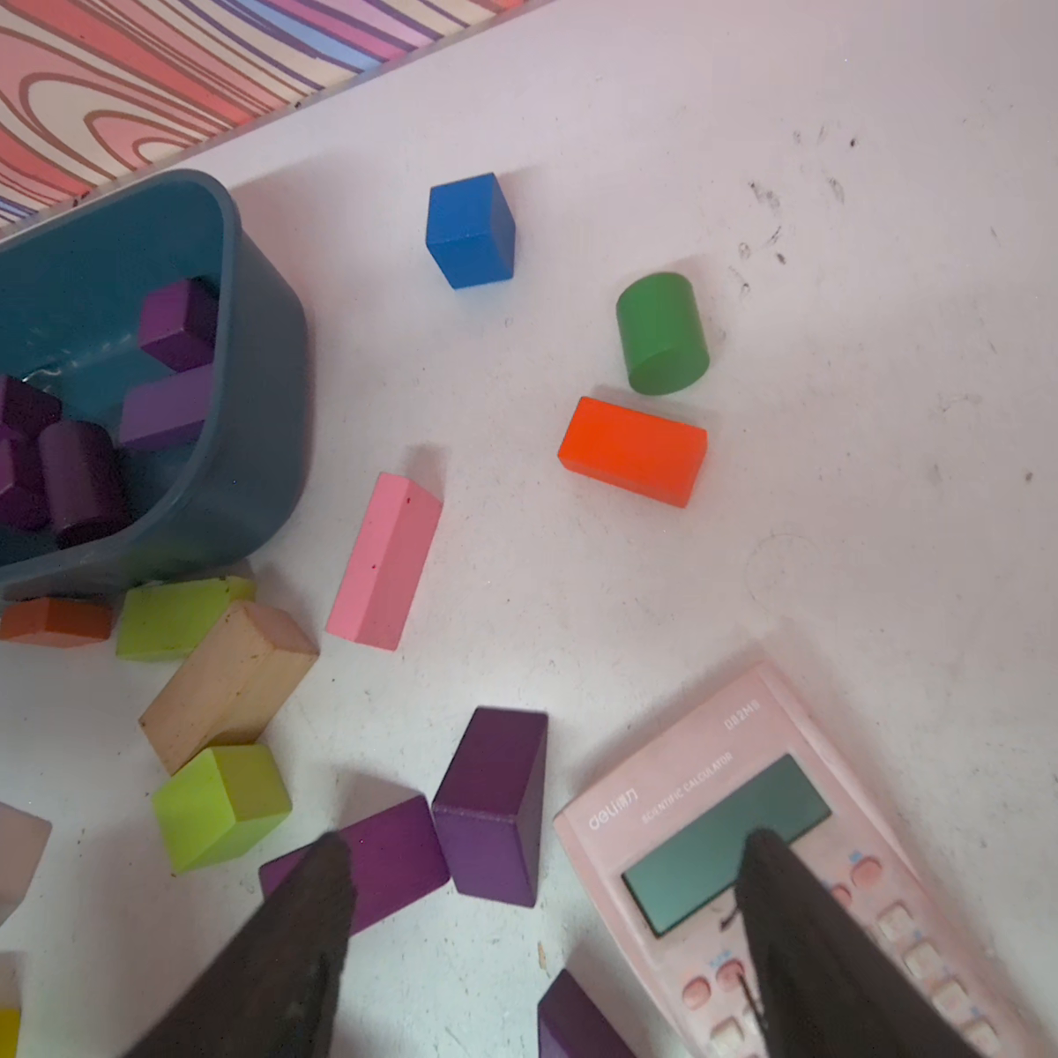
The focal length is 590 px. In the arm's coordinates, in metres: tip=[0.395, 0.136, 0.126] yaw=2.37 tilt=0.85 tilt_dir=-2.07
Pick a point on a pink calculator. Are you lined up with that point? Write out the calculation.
Pink calculator: pixel (744, 769)
Going straight down, the gripper lands at: (637, 815)
Gap right in the picture ≈ 0.032 m
Gap up in the picture ≈ 0.013 m
Picture right, in the arm's axes = (cos(yaw), sin(yaw)) = (cos(2.37), sin(2.37)) = (-0.717, 0.697)
Picture up, in the arm's axes = (-sin(yaw), cos(yaw)) = (-0.697, -0.717)
Move = gap right × picture right + gap up × picture up = 0.032 × (-0.717, 0.697) + 0.013 × (-0.697, -0.717) = (-0.032, 0.013) m
Target = tip + move = (0.395, 0.136) + (-0.032, 0.013) = (0.363, 0.149) m
Length of the move = √((-0.032)² + 0.013²) = 0.035 m
Lined up (within 0.02 m)? 0.035 ≥ 0.02, so no
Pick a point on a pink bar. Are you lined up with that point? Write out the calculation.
Pink bar: pixel (386, 563)
Going straight down, the gripper lands at: (637, 815)
Gap right in the picture ≈ -0.091 m
Gap up in the picture ≈ 0.079 m
Picture right, in the arm's axes = (cos(yaw), sin(yaw)) = (cos(2.37), sin(2.37)) = (-0.717, 0.697)
Picture up, in the arm's axes = (-sin(yaw), cos(yaw)) = (-0.697, -0.717)
Move = gap right × picture right + gap up × picture up = -0.091 × (-0.717, 0.697) + 0.079 × (-0.697, -0.717) = (0.010, -0.120) m
Target = tip + move = (0.395, 0.136) + (0.010, -0.120) = (0.405, 0.016) m
Length of the move = √(0.010² + (-0.120)²) = 0.120 m
Lined up (within 0.02 m)? 0.120 ≥ 0.02, so no
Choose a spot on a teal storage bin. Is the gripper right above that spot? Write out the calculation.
Teal storage bin: pixel (27, 314)
Going straight down, the gripper lands at: (637, 815)
Gap right in the picture ≈ -0.316 m
Gap up in the picture ≈ 0.221 m
Picture right, in the arm's axes = (cos(yaw), sin(yaw)) = (cos(2.37), sin(2.37)) = (-0.717, 0.697)
Picture up, in the arm's axes = (-sin(yaw), cos(yaw)) = (-0.697, -0.717)
Move = gap right × picture right + gap up × picture up = -0.316 × (-0.717, 0.697) + 0.221 × (-0.697, -0.717) = (0.073, -0.379) m
Target = tip + move = (0.395, 0.136) + (0.073, -0.379) = (0.468, -0.243) m
Length of the move = √(0.073² + (-0.379)²) = 0.386 m
Lined up (within 0.02 m)? 0.386 ≥ 0.02, so no
